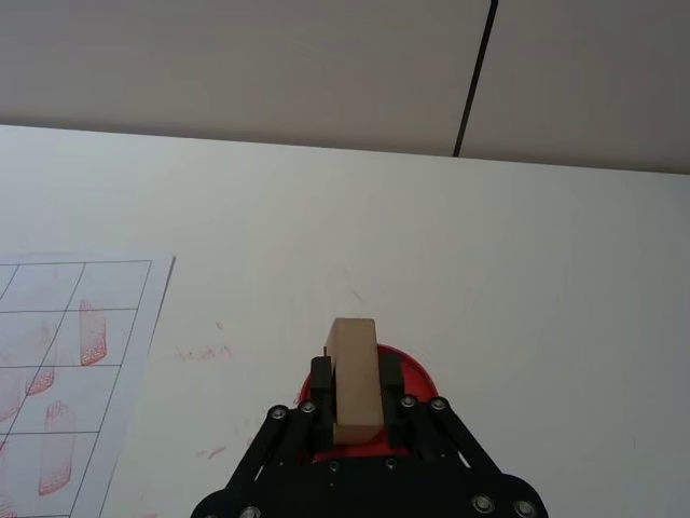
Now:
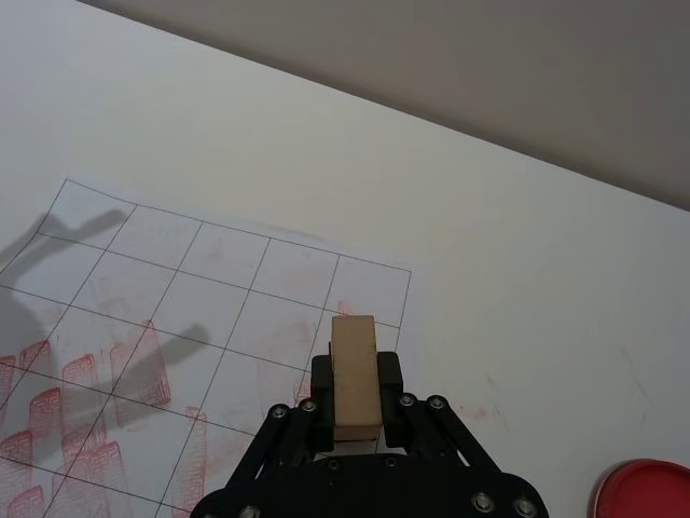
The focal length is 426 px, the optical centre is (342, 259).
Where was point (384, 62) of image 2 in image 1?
[126, 102]
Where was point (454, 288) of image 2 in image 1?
[191, 265]
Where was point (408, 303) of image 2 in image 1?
[147, 287]
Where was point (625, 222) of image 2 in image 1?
[346, 180]
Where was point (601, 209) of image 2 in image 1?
[325, 175]
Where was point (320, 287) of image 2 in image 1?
[64, 293]
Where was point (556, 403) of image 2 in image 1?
[282, 333]
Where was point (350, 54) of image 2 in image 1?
[97, 102]
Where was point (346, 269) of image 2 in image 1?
[90, 273]
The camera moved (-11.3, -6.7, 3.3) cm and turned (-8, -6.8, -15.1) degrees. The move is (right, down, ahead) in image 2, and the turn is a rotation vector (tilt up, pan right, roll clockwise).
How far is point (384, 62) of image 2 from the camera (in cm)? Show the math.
Same point in image 1: (126, 102)
Lens distortion: small
With the camera's turn undone = (126, 102) rotated by (8, 6.8, 15.1) degrees = (229, -7)
Parallax in x = 229 - 384 = -155 px
Pixels from centre = 229 - 342 = -113 px
Depth = (focal length · move right - pixels from centre · move ahead) / parallax = (426 · (-11.3) - (-113) · 3.3) / (-155) = (-4813.8 - (-372.9)) / (-155) = -4440.9 / (-155) = 28.7 cm
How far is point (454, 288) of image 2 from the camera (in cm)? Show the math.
Same point in image 1: (191, 265)
Lens distortion: small
With the camera's turn undone = (191, 265) rotated by (8, 6.8, 15.1) degrees = (255, 174)
Parallax in x = 255 - 454 = -199 px
Pixels from centre = 255 - 342 = -87 px
Depth = (focal length · move right - pixels from centre · move ahead) / parallax = (426 · (-11.3) - (-87) · 3.3) / (-199) = (-4813.8 - (-287.1)) / (-199) = -4526.7 / (-199) = 22.7 cm
